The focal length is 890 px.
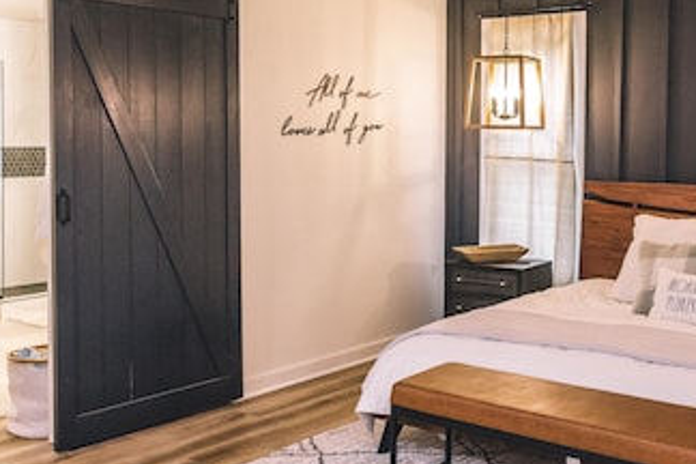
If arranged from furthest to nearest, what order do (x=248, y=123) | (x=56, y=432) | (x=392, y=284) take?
(x=392, y=284), (x=248, y=123), (x=56, y=432)

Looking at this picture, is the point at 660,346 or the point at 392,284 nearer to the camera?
the point at 660,346

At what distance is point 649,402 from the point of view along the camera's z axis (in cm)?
321

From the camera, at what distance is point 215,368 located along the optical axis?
5.01 m

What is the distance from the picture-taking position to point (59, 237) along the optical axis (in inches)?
168

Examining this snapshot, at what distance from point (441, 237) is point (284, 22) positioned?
2.12m

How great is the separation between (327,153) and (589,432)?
3043 mm

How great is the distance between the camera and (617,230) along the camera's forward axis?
547cm

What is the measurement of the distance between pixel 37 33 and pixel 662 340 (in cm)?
603

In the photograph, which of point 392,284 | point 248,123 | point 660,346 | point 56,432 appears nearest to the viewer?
point 660,346

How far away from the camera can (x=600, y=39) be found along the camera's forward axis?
560cm

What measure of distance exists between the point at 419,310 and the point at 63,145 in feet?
10.1

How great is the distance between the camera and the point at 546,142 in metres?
5.86

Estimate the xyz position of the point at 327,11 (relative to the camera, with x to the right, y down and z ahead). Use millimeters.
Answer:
(-124, -1373, 5527)

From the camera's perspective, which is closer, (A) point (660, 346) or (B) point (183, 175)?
(A) point (660, 346)

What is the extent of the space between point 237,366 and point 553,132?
2.53m

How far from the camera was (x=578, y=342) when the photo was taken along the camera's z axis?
3.69 meters

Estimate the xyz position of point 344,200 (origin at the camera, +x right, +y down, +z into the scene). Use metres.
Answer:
(-0.01, -0.20, 5.77)

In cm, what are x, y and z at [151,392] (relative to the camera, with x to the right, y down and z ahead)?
(-99, 81, 471)

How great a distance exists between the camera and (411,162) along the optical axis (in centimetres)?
625

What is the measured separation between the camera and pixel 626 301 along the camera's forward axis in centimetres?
462

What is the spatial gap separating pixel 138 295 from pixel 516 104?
262 cm
